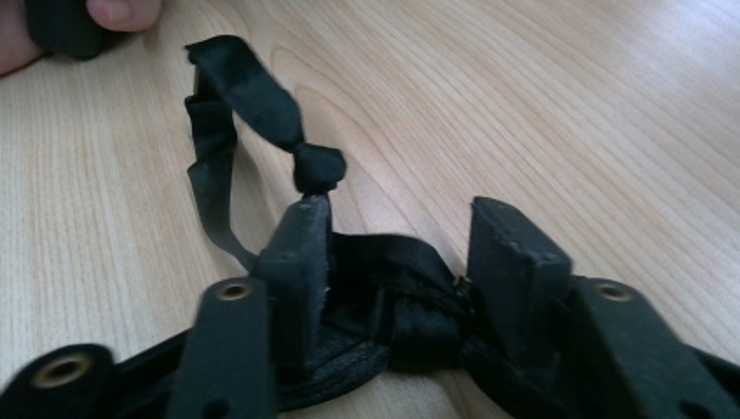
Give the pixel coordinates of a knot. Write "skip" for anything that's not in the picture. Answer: <316, 171>
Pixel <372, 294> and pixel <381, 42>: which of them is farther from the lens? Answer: pixel <381, 42>
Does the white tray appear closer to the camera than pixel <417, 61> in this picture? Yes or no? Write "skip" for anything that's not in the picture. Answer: skip
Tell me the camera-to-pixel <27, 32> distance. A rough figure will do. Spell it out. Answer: six inches
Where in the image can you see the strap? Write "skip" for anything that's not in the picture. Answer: <384, 288>
